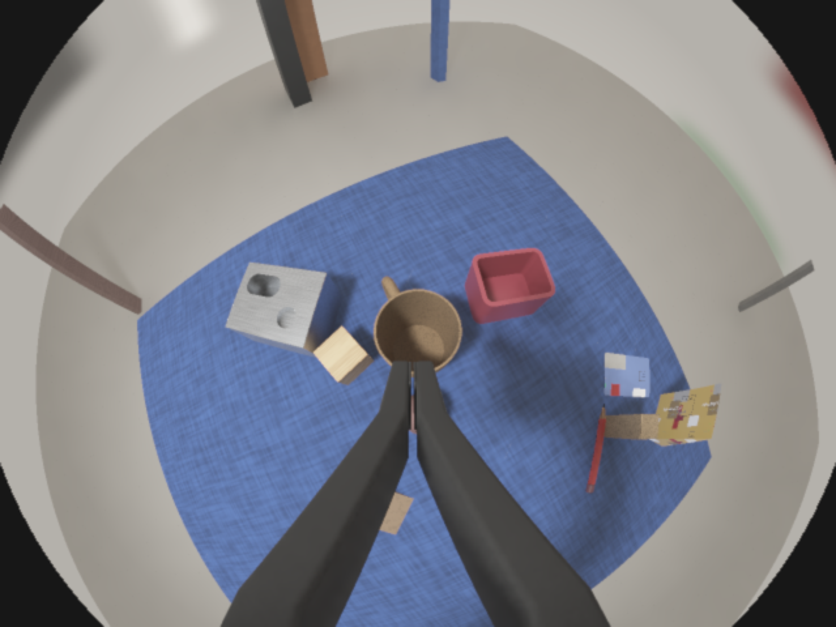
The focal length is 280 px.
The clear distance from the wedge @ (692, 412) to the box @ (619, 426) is 5.6 cm.
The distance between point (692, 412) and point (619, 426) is 10.6 cm.
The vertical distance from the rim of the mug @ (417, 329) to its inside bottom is 7.8 cm.
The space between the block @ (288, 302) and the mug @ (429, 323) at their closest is 5.4 cm.
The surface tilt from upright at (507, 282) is 89°.
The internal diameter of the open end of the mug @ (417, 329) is 6.7 cm.
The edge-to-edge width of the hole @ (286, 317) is 2.2 cm.
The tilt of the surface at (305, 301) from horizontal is 0°.
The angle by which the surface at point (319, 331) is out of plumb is 0°.
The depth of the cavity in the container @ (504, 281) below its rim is 5.1 cm.
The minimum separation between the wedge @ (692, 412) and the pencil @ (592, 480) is 8.9 cm.
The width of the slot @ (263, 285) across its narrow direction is 2.4 cm.
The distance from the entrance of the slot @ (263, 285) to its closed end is 3.5 cm.
